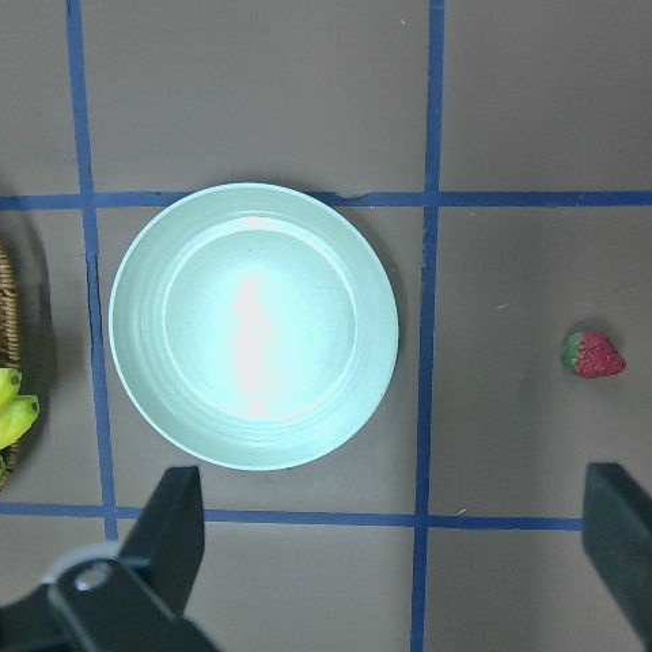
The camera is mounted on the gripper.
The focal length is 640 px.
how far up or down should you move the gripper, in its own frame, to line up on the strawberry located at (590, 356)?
You'd move 3.5 cm down.
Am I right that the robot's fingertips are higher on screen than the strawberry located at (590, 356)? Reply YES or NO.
NO.
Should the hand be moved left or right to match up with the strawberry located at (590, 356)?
Hmm, right.
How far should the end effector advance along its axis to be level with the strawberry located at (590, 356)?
25.7 cm in the pointing direction.
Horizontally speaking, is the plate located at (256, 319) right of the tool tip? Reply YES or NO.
NO
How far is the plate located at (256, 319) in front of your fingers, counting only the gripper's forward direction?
The plate located at (256, 319): 28.4 cm.
